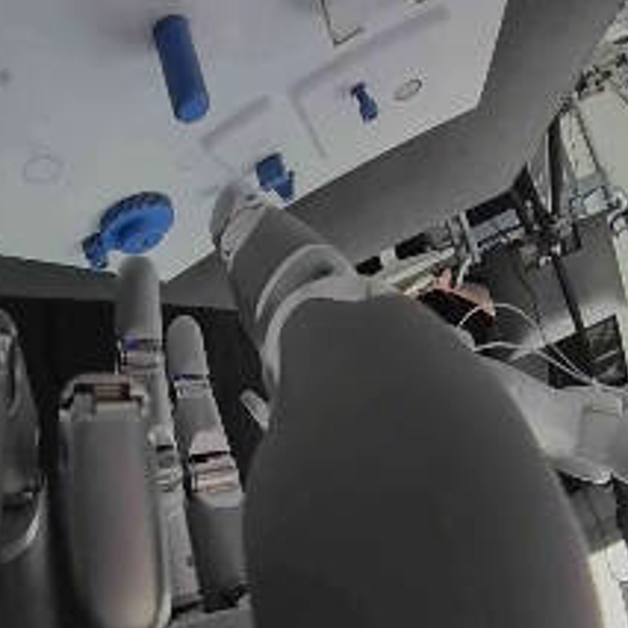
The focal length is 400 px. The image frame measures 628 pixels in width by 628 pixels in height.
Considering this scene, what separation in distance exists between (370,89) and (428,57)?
0.155 ft

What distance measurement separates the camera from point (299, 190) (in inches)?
15.33

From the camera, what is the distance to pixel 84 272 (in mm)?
330

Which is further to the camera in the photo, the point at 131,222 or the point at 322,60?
the point at 131,222

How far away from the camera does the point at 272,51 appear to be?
210 millimetres

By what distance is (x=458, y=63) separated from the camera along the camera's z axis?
0.942 ft

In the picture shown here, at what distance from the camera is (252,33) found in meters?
0.191

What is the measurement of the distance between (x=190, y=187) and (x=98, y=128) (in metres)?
0.111

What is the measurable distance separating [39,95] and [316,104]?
7.06 inches

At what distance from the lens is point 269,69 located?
22.1 centimetres

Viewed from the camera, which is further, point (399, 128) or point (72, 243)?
point (399, 128)

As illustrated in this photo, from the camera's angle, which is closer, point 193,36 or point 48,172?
point 193,36

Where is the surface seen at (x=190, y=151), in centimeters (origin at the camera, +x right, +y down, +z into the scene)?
(-8.2, -9.0, 25.3)

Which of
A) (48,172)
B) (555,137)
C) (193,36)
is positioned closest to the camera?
(193,36)

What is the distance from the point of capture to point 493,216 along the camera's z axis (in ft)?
4.885

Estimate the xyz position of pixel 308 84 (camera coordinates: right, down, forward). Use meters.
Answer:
(-0.002, -0.122, 0.248)

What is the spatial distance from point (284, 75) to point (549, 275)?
5.403 feet

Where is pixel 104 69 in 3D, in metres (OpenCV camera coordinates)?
(-0.091, -0.091, 0.151)

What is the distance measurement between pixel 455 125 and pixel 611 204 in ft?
5.048

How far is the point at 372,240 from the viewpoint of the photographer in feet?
2.334

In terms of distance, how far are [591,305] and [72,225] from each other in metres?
1.783

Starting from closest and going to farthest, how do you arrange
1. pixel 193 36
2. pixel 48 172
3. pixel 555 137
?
pixel 193 36 → pixel 48 172 → pixel 555 137

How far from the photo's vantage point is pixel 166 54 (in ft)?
0.475
